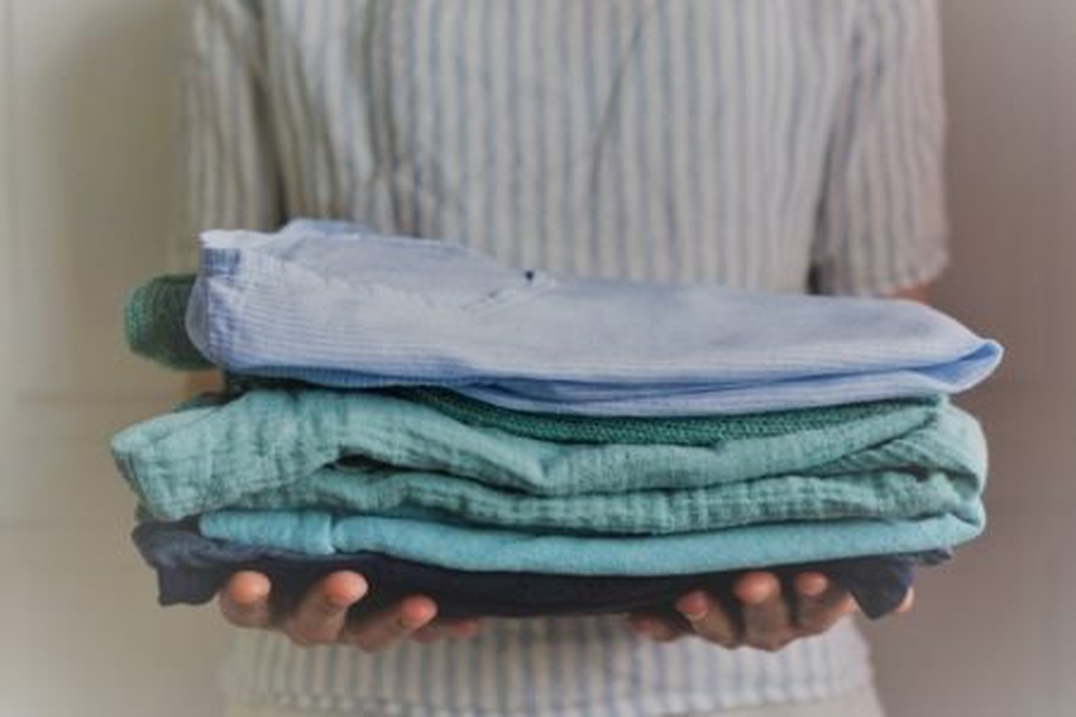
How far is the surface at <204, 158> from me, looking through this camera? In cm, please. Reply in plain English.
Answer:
It's roughly 113.7 cm from the lens.
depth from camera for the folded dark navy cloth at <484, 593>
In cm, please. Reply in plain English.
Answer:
About 88.7 cm.
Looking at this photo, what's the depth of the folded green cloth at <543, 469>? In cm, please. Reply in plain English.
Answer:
It's 86.8 cm away.
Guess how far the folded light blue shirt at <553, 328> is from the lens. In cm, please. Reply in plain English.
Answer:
Roughly 89.7 cm from the viewpoint.
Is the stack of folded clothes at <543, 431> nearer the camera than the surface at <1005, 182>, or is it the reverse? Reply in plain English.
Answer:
The stack of folded clothes at <543, 431>, I think.
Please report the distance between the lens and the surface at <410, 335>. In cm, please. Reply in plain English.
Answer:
It's 86.0 cm away.
